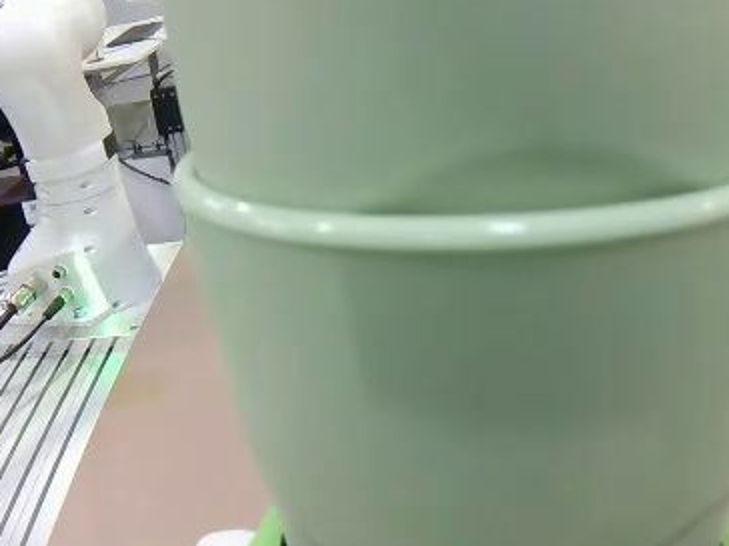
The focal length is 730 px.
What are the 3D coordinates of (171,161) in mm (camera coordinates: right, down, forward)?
(-680, -383, 2436)

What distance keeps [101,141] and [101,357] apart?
24.8cm

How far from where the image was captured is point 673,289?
0.06 meters

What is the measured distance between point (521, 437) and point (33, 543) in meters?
0.60

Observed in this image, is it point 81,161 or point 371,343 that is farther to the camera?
point 81,161

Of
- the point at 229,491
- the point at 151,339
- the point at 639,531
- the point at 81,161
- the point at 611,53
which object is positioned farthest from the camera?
the point at 81,161

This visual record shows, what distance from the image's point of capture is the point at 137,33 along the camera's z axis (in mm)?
2734

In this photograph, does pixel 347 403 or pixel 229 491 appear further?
pixel 229 491

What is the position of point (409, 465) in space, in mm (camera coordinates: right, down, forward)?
(4, 20, 72)

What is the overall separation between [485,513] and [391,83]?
45 mm

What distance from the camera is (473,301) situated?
6.0cm

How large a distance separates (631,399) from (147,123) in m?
2.56

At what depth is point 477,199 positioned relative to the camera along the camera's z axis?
0.06 metres

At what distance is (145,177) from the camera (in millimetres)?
2456

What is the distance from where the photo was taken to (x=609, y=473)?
0.07 metres

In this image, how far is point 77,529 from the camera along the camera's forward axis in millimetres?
368

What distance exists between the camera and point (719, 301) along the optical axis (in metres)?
0.06

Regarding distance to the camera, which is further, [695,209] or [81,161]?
[81,161]

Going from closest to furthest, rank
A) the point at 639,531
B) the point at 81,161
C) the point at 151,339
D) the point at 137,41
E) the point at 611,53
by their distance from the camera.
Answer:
the point at 611,53
the point at 639,531
the point at 151,339
the point at 81,161
the point at 137,41

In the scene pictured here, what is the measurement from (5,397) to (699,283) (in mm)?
815

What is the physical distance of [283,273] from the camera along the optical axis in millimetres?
67

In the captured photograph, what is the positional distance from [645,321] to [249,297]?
1.51 inches

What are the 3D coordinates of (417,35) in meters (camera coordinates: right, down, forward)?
(0.004, -0.019, 0.054)
